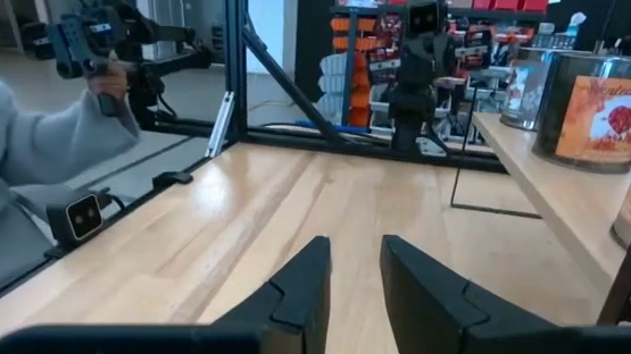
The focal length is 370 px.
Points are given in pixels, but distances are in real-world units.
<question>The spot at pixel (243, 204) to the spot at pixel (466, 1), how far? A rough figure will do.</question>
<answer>2070 millimetres.</answer>
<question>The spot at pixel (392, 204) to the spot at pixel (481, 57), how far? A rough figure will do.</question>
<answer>256 millimetres.</answer>
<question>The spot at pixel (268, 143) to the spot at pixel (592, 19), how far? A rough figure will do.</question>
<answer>4648 millimetres.</answer>
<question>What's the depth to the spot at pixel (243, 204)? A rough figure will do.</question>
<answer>538 millimetres.</answer>
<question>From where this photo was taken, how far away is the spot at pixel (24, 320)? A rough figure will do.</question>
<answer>315 millimetres.</answer>
